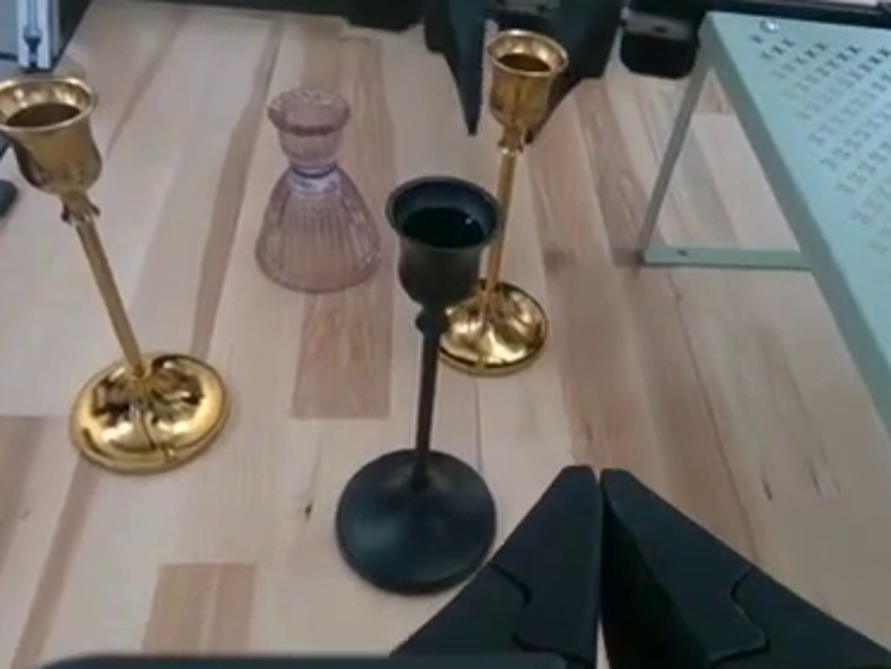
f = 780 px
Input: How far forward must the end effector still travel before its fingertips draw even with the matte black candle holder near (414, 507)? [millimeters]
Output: Roughly 189mm
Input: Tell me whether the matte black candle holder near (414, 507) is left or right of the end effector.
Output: Left
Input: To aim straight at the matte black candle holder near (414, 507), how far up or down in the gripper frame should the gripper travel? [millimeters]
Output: 113mm down
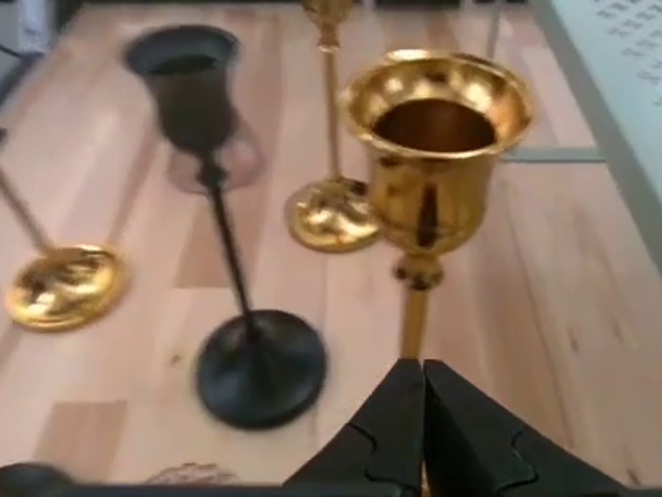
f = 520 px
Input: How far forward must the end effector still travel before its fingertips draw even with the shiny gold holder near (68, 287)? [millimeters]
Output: Roughly 181mm
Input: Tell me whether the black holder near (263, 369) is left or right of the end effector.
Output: Left
